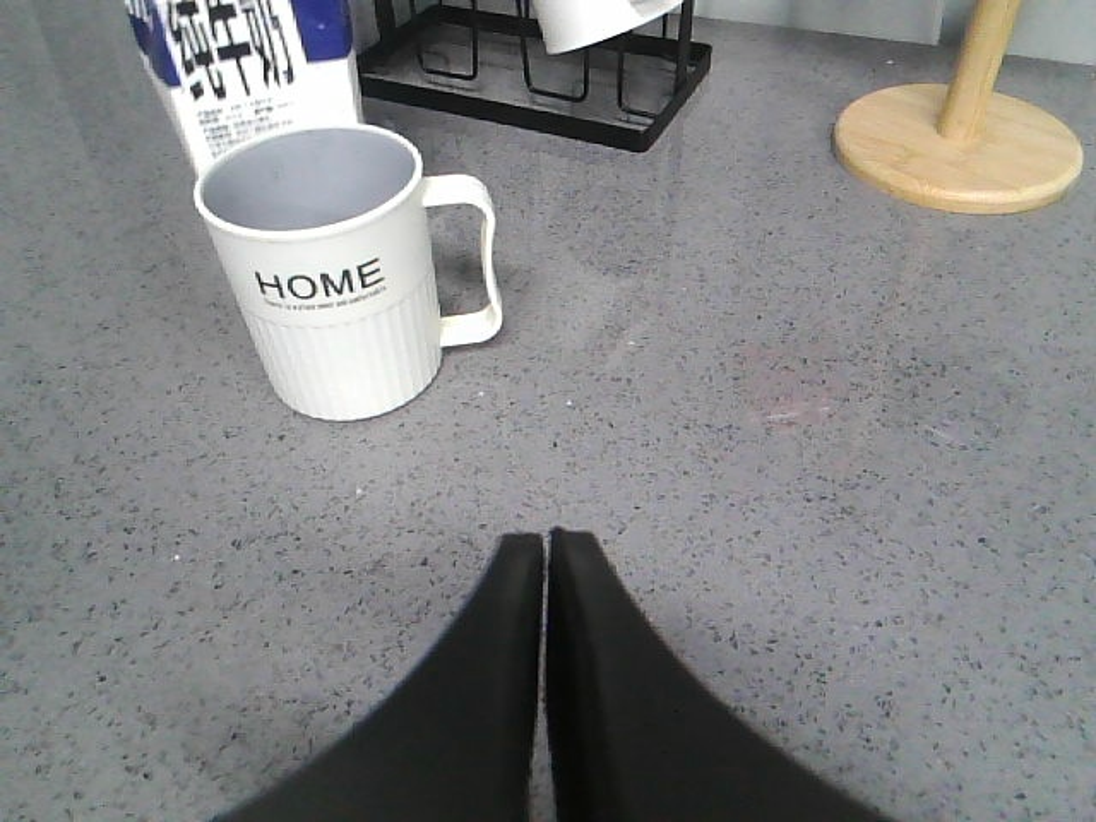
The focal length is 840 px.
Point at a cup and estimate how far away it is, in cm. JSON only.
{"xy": [338, 274], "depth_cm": 30.0}
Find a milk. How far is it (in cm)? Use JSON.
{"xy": [242, 69], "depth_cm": 36.6}
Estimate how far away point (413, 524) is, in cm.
31.9
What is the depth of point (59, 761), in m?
0.260
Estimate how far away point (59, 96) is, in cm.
55.1
